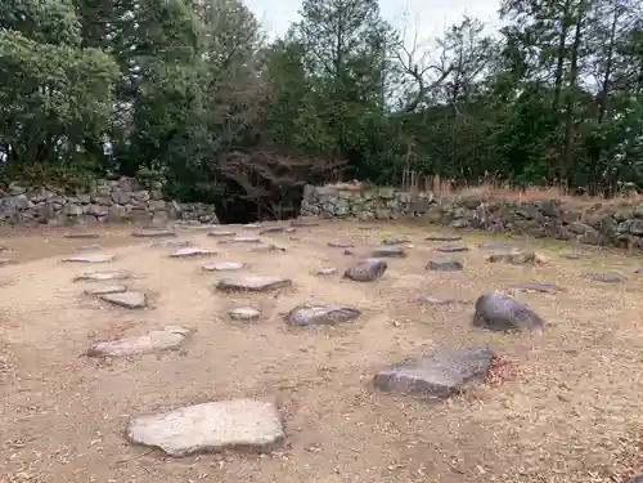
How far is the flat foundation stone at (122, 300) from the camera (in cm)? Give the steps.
Edge pixels: (98, 297), (146, 297)
Physical span: about 31.1 cm
Span in pixels = 146 - 98 = 48 px
Focal length: about 490 px
Distance from the camera = focal length * physical span / span in pixels = 490 * 31.1 / 48 = 317.5 cm
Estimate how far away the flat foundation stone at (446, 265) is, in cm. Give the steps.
Edge pixels: (425, 265), (463, 265)
Physical span: about 33.4 cm
Span in pixels = 463 - 425 = 38 px
Distance from the camera = focal length * physical span / span in pixels = 490 * 33.4 / 38 = 430.7 cm
